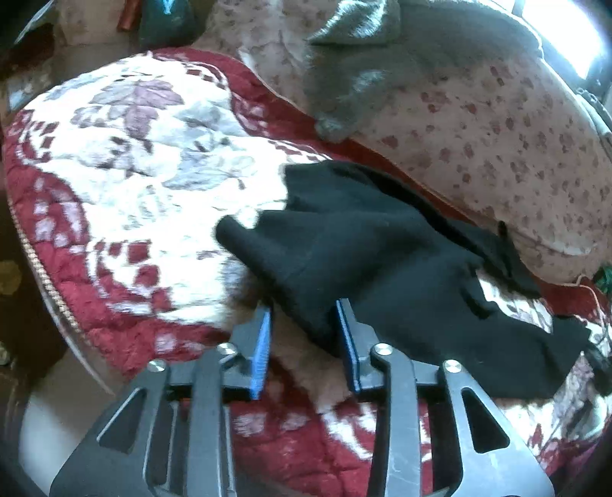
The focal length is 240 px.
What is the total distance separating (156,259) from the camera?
0.17 meters

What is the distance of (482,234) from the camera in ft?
0.92

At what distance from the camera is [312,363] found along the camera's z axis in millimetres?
152

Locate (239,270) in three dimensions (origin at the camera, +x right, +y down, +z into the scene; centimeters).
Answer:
(-5.2, 1.7, 18.7)

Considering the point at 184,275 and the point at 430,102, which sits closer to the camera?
the point at 184,275

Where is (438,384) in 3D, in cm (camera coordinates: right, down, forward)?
(4.8, 4.7, 6.3)

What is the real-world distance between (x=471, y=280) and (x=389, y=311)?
150 mm

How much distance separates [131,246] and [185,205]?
71 millimetres

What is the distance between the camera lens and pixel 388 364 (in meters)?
0.07

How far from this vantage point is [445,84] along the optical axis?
0.34 metres

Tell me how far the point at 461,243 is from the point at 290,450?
300 mm

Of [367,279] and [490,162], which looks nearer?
[367,279]

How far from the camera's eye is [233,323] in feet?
0.52

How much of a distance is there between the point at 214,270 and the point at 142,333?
0.08 m

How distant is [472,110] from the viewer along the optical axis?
0.34 metres

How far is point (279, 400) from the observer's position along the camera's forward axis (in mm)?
132

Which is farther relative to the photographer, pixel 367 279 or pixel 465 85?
pixel 465 85
